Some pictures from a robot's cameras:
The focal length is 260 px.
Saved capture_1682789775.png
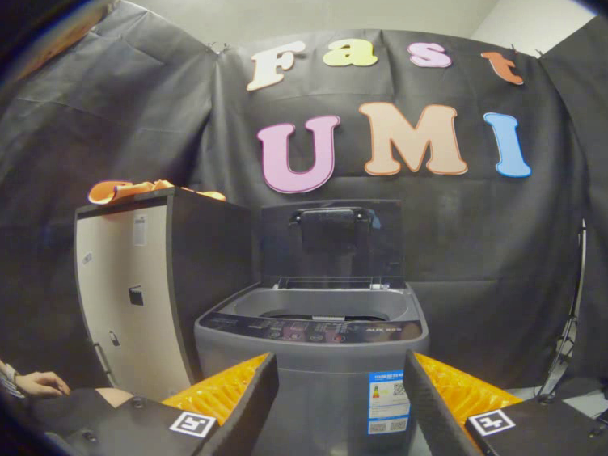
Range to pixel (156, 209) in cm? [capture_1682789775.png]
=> 35.6 cm
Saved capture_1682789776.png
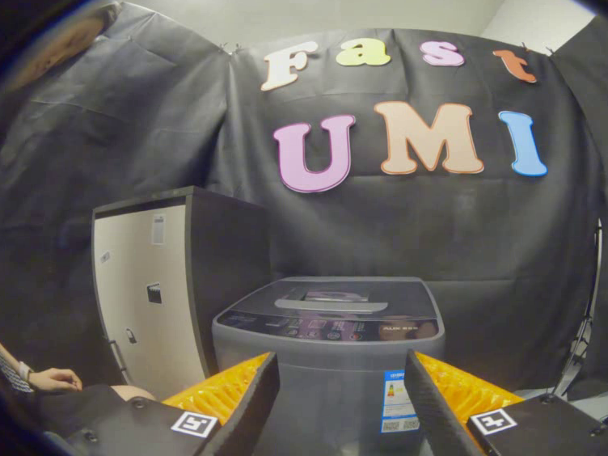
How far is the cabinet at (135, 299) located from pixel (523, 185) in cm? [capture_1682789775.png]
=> 109.5 cm
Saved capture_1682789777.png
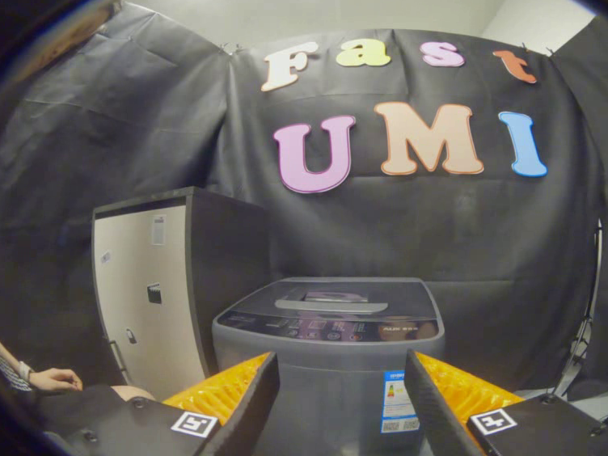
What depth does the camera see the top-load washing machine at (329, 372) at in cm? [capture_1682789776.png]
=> 23.8 cm
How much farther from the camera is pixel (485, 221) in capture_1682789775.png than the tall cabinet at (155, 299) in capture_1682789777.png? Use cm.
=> 34.1 cm
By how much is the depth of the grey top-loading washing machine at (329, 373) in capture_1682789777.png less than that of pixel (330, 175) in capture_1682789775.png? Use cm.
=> 57.9 cm
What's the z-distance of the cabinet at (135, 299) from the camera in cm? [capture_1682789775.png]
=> 36.0 cm
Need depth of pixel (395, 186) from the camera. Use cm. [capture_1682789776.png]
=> 68.2 cm
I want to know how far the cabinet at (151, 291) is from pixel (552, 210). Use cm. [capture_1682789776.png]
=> 101.0 cm
